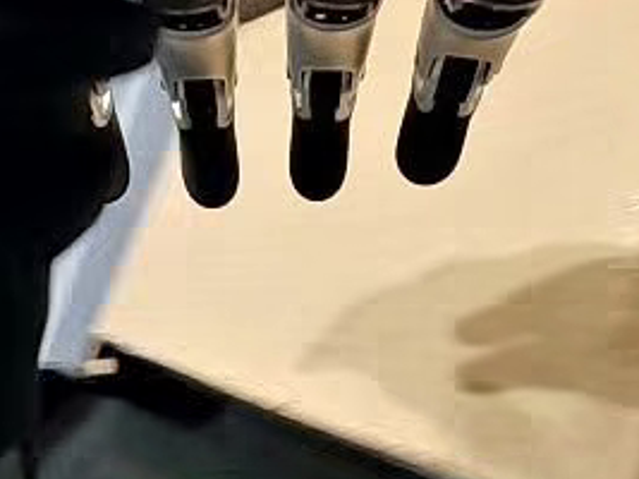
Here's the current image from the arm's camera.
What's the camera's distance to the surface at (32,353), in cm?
6.2 cm
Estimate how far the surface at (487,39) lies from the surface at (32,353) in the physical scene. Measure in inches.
3.9 in
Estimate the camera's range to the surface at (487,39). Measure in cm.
13.4 cm
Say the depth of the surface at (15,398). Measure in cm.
6.0 cm
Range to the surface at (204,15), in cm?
12.9 cm
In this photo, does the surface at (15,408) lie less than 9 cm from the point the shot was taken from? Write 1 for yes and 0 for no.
1
